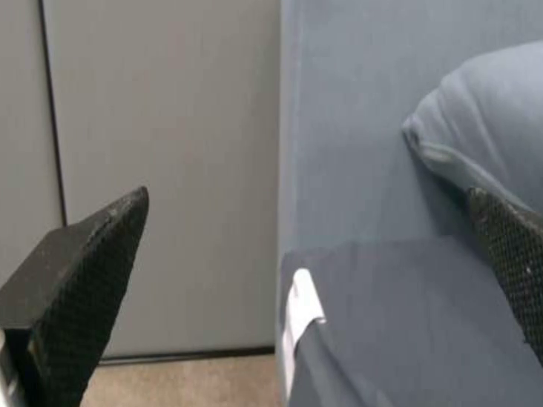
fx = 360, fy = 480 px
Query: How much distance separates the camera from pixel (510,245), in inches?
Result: 3.8 in
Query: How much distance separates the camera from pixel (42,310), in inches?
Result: 2.8 in
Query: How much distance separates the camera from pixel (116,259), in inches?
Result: 3.9 in
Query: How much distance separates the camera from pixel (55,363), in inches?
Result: 2.9 in
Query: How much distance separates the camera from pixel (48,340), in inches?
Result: 2.9 in
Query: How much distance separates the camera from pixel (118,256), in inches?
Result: 3.9 in
